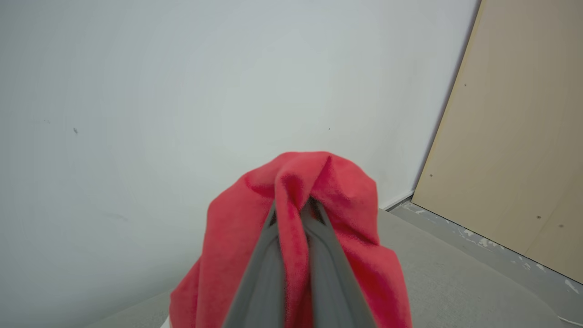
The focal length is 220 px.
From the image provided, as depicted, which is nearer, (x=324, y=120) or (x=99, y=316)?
(x=99, y=316)

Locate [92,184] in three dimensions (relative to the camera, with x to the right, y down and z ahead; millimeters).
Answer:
(-309, 42, 339)

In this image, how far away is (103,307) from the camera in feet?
1.344

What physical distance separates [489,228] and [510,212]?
0.137 m

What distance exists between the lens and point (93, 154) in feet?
1.076

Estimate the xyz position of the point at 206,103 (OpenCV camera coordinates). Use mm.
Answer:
(-153, -100, 408)

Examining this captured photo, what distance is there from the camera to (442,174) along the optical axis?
126.1 centimetres

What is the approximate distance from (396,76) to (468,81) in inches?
23.09

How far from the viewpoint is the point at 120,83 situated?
0.320 metres

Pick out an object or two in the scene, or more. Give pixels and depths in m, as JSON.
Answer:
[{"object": "plain white painted wall", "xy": [182, 91], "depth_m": 0.376}]

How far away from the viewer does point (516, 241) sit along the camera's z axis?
1088mm

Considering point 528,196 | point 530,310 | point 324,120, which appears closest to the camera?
point 530,310

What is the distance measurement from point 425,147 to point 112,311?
1.398 m

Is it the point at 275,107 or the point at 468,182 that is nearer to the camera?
the point at 275,107

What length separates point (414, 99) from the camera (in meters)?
0.928

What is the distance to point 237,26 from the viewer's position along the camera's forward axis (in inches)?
15.41

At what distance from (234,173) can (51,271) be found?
1.128 feet

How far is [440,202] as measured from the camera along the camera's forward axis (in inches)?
51.39
